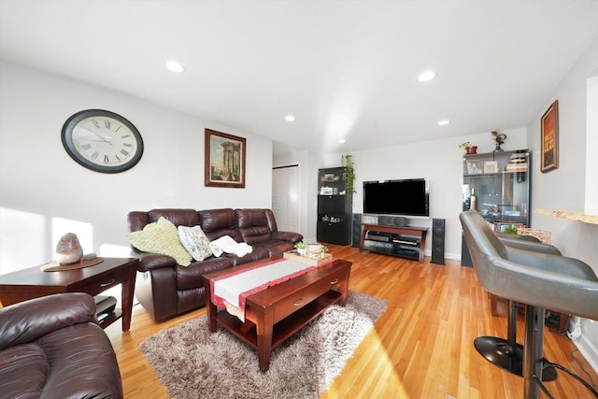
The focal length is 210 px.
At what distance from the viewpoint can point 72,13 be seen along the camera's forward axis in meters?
1.35

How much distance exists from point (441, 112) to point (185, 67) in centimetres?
308

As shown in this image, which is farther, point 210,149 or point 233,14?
point 210,149

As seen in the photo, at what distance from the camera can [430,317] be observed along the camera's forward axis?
1.98 metres

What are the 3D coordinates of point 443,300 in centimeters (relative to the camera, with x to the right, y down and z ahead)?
(160, 112, 232)

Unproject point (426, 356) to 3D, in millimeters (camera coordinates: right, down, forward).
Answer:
(906, 1115, 1489)

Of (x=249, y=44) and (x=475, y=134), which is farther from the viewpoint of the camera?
(x=475, y=134)

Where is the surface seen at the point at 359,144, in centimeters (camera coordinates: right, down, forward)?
(128, -117, 446)

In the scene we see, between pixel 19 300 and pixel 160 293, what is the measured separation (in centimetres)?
77

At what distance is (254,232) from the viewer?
3268 mm

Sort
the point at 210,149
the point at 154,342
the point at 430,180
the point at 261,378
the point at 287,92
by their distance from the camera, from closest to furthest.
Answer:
the point at 261,378 < the point at 154,342 < the point at 287,92 < the point at 210,149 < the point at 430,180

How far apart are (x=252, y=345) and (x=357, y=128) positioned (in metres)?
3.25

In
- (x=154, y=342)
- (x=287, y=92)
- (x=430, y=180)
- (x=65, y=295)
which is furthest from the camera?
(x=430, y=180)

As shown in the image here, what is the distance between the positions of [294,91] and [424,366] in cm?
263

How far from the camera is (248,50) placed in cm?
168

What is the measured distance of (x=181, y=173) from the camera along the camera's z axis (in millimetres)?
2961

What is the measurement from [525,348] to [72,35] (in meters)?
3.47

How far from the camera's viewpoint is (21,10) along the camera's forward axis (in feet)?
4.35

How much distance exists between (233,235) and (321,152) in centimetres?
335

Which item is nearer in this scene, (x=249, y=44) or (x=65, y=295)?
(x=65, y=295)

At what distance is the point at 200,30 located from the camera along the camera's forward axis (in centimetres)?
148

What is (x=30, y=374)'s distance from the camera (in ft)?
2.38

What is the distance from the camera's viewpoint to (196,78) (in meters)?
2.09
